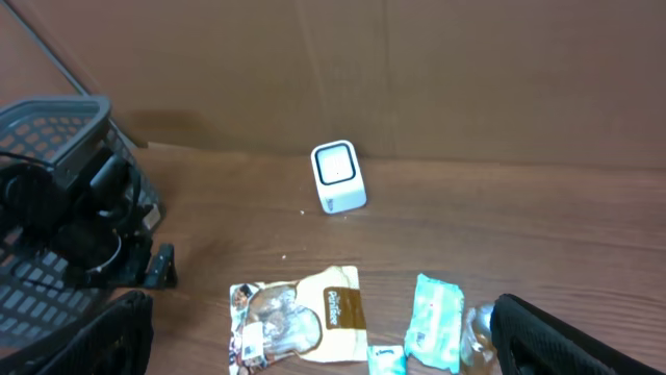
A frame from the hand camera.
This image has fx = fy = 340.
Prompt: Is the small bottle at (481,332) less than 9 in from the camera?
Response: no

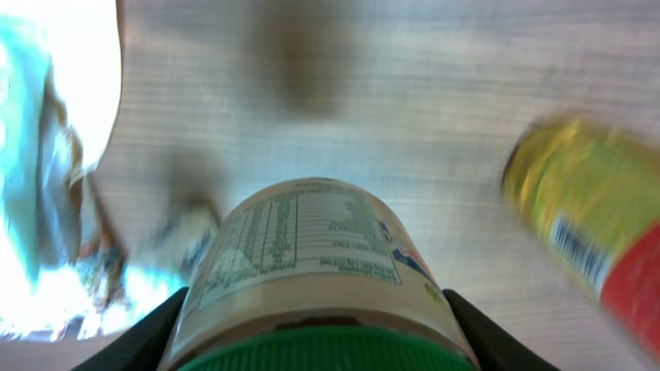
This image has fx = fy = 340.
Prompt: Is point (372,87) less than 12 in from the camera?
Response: yes

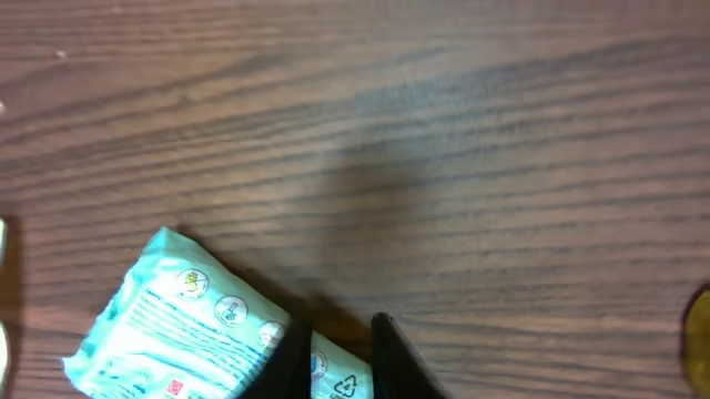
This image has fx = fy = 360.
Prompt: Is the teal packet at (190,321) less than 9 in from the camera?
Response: yes

